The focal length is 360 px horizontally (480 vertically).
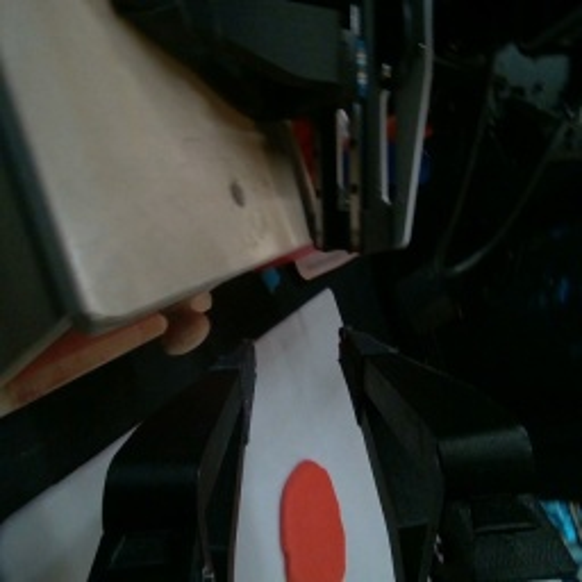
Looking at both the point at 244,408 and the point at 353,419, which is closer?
the point at 244,408

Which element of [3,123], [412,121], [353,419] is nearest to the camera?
[3,123]

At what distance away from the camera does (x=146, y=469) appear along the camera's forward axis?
72mm

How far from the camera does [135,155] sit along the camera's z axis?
0.324ft

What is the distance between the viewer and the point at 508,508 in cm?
7.0

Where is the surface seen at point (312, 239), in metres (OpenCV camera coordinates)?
(0.009, -0.021, 0.174)

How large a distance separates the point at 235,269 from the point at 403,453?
71mm

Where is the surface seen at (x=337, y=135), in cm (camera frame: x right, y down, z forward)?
(1.9, -5.3, 15.6)

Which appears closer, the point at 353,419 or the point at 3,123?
the point at 3,123

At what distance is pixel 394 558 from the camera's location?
0.10 metres

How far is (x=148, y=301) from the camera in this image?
90mm

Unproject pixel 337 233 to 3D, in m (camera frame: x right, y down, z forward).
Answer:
(0.020, -0.022, 0.165)

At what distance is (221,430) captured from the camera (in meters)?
0.09

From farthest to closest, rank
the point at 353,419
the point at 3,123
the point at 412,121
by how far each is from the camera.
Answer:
1. the point at 353,419
2. the point at 412,121
3. the point at 3,123

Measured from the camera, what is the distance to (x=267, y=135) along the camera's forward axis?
0.537ft

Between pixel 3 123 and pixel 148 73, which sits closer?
pixel 3 123

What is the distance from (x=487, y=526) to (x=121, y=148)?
109mm

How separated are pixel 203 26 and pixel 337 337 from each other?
29.2 cm

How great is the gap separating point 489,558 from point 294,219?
123 millimetres

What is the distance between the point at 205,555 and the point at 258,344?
20.1 cm

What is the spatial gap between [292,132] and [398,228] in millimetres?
69

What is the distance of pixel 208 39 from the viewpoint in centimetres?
11.1

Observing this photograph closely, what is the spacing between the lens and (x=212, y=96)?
13.6 cm
